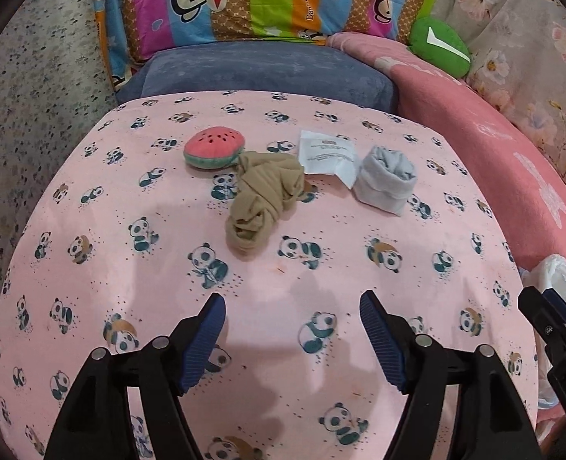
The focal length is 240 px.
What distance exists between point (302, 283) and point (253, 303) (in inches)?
1.56

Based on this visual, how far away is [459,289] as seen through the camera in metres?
0.180

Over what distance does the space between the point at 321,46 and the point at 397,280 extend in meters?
0.940

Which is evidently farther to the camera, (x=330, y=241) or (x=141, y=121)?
(x=141, y=121)

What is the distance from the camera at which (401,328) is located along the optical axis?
0.258ft

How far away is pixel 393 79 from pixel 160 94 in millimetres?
648

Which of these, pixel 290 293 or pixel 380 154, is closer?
pixel 290 293

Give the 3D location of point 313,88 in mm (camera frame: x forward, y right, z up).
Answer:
(509, 74, 353)

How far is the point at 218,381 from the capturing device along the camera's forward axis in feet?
0.419

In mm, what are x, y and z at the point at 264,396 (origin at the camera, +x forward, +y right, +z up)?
(125, -13, -108)

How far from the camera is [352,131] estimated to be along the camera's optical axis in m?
0.303

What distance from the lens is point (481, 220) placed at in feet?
0.796

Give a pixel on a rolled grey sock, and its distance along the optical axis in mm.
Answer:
(388, 182), 191 mm

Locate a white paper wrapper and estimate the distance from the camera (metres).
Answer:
(327, 155), 0.214 metres

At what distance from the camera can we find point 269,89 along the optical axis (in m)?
0.465

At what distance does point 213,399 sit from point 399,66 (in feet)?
2.785

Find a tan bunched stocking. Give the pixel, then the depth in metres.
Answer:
[264,201], 0.160 metres

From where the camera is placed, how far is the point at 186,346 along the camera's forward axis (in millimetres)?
74

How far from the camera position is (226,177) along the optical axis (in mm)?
227

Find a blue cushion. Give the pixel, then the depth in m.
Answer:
[260, 75], 0.449 m

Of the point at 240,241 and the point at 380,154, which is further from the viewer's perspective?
the point at 380,154

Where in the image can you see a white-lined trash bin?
[555, 278]

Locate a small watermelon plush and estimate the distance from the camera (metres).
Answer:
(214, 148), 0.203 metres
